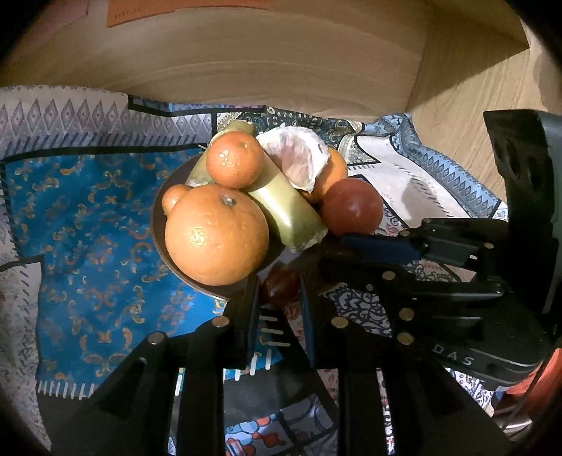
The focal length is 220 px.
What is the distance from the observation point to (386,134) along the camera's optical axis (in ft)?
1.123

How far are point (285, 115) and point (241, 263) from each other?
241 mm

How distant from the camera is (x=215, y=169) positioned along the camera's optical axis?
0.392ft

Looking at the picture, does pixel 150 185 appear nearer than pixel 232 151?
No

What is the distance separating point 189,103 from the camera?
0.230 m

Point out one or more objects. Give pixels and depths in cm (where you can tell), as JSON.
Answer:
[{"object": "curved wooden wall", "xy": [281, 70], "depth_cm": 24.1}, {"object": "small mandarin", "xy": [234, 160], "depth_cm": 11.8}, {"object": "red tomato", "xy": [352, 207], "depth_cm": 14.5}, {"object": "patterned cloth", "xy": [88, 228]}, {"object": "small dark red fruit", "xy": [279, 288], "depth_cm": 11.3}, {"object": "dark bowl", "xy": [160, 225], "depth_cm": 15.3}]

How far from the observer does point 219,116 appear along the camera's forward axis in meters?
0.242

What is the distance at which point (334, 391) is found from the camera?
0.338 feet

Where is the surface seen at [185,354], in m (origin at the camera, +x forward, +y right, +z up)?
(0.063, -0.035, -0.047)

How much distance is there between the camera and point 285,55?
0.731 ft

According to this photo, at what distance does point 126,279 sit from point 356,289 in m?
0.167

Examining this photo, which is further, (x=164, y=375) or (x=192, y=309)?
(x=192, y=309)

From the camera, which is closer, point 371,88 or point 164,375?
point 164,375

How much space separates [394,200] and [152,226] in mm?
262

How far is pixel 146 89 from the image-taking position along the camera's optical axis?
0.617 feet

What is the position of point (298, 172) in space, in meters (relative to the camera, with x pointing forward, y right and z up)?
(0.152, 0.013, 0.039)

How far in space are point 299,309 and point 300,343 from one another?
26 mm

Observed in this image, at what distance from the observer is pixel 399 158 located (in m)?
0.337
